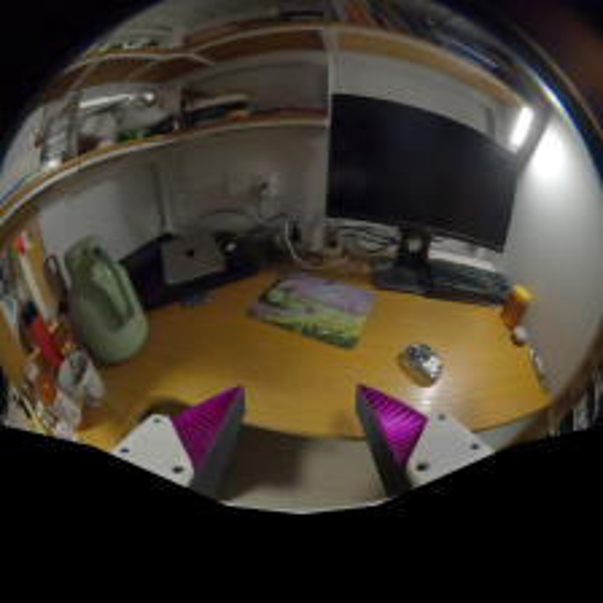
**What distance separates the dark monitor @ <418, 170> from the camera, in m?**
0.452 m

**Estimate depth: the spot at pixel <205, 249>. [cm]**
69.2 cm

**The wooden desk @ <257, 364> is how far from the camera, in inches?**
17.1 in

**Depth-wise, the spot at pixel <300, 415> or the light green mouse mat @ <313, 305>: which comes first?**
the spot at pixel <300, 415>

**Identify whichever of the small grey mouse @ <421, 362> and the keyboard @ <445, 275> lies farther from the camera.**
the keyboard

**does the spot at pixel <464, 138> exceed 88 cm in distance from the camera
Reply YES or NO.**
NO

